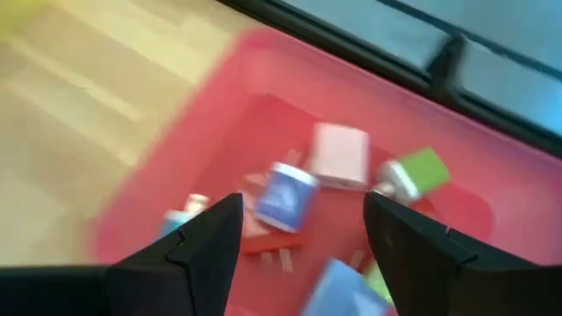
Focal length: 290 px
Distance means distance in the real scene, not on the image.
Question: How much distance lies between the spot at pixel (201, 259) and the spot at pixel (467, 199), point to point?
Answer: Roughly 251 mm in a straight line.

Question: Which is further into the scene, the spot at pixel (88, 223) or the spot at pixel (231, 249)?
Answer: The spot at pixel (88, 223) is further.

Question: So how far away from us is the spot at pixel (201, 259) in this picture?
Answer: That's 66 mm.

